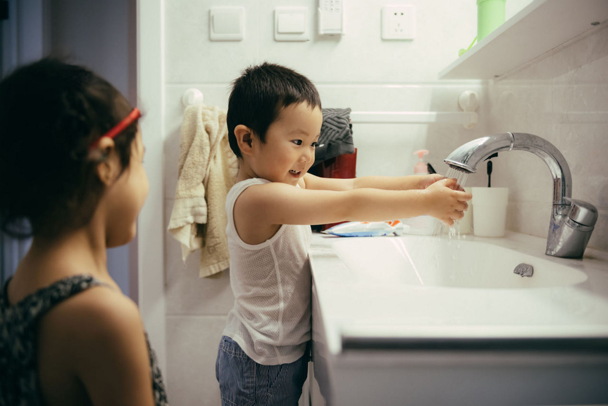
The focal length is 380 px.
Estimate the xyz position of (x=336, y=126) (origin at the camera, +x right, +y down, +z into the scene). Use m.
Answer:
(0.09, -0.22, 1.07)

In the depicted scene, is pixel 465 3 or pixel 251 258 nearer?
pixel 251 258

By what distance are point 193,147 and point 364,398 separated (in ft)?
3.04

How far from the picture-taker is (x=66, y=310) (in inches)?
14.2

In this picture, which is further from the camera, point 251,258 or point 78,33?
point 78,33

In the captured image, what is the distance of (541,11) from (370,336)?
2.31 feet

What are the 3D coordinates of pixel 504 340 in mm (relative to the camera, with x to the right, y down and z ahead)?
(159, 109, 299)

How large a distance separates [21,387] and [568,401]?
498 mm

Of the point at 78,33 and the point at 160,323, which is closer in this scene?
the point at 160,323

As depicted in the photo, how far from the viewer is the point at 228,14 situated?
1185 mm

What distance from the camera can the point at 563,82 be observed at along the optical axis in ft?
2.75

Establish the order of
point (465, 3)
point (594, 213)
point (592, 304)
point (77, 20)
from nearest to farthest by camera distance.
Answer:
1. point (592, 304)
2. point (594, 213)
3. point (465, 3)
4. point (77, 20)

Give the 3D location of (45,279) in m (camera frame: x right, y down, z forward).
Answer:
(-0.26, 0.08, 0.38)

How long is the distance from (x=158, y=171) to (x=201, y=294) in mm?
417

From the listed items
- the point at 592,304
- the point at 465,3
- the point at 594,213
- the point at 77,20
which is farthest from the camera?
the point at 77,20

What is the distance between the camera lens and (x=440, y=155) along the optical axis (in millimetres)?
1235

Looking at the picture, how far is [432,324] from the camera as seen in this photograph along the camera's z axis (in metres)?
0.33

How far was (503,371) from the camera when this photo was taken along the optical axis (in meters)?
0.31

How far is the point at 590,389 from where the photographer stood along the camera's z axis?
31 cm

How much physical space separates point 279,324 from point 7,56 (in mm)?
1648

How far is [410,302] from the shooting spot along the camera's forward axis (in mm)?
407

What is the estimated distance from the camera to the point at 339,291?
447 mm

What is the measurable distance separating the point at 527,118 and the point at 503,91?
0.56 ft
